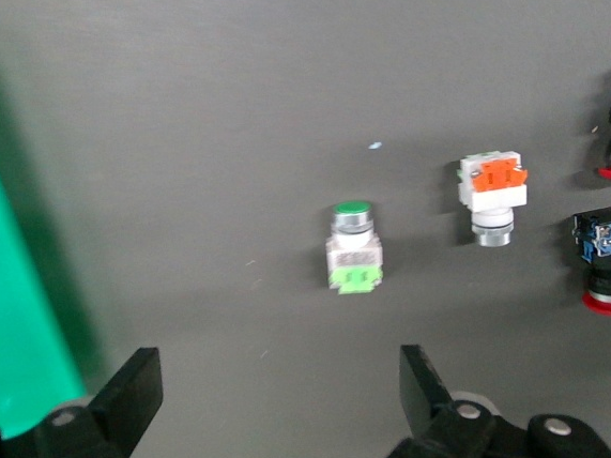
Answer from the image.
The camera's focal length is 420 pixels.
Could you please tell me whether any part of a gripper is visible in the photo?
Yes, at the bottom.
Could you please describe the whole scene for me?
The photo looks at a plain grey surface with several push-button style components lying on it, some with white bodies and some partly cut off at the right edge. Black gripper parts reach in along the bottom, and a bright green object fills part of the left edge.
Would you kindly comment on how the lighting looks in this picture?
The lighting is fairly soft and even, with blurry shadows beside the objects.
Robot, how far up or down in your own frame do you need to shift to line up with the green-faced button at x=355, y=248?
2.8 cm up
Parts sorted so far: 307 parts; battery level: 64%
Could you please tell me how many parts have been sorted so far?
So far, 307 parts have been sorted.
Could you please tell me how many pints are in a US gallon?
Eight pints.
